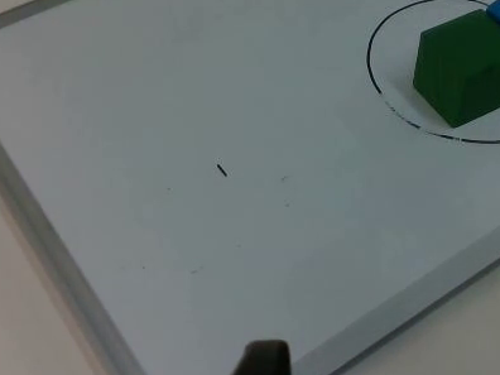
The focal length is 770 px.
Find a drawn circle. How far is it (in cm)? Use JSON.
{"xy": [400, 107], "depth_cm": 53.3}
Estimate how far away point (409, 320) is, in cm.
42.9
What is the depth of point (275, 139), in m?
0.52
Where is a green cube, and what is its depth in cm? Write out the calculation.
Position in the image: (471, 61)
Edge pixels: (447, 23), (490, 110)
Size in the image = √((490 − 447)² + (110 − 23)²) = 97 px
True size ≈ 6.5 cm
Depth = focal length × true size / size in the image = 770 × 6.5 / 97 = 51.6 cm
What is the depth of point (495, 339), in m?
0.42
